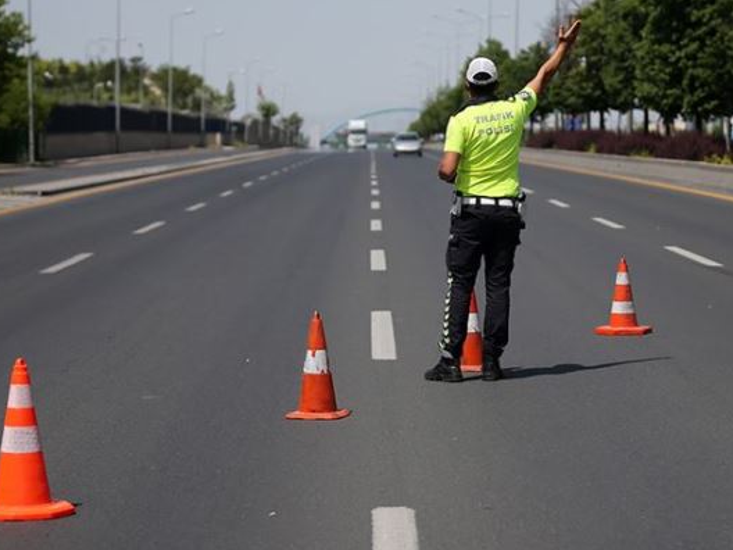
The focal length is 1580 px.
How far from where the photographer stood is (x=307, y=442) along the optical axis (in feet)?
25.9

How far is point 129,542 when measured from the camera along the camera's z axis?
19.8ft

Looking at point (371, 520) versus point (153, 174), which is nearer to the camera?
point (371, 520)

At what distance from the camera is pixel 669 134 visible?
56.4 metres

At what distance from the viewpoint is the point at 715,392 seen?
929 centimetres

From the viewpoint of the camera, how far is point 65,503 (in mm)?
6536

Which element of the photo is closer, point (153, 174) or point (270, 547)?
point (270, 547)

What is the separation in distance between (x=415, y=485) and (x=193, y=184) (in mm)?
37591

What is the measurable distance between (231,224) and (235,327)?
43.1 feet

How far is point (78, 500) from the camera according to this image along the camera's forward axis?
22.0ft

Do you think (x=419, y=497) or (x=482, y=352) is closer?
(x=419, y=497)

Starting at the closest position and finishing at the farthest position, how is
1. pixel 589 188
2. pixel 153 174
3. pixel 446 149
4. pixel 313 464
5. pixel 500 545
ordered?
pixel 500 545 → pixel 313 464 → pixel 446 149 → pixel 589 188 → pixel 153 174

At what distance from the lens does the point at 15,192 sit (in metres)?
36.9

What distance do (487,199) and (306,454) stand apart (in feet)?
8.57

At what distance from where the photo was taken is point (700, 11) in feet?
172

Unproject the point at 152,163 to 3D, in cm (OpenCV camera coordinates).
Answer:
(-1015, -529, 7524)

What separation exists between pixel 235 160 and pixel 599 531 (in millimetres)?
74347

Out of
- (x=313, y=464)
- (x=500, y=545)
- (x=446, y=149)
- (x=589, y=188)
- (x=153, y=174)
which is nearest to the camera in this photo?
(x=500, y=545)

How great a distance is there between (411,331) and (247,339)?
51.5 inches

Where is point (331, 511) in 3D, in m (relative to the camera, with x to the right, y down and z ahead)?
(-0.14, 0.96, 6.44)

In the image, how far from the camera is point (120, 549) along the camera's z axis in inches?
234

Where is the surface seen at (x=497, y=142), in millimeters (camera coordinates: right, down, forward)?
(796, -805, 9575)

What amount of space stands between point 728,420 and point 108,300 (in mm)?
7552
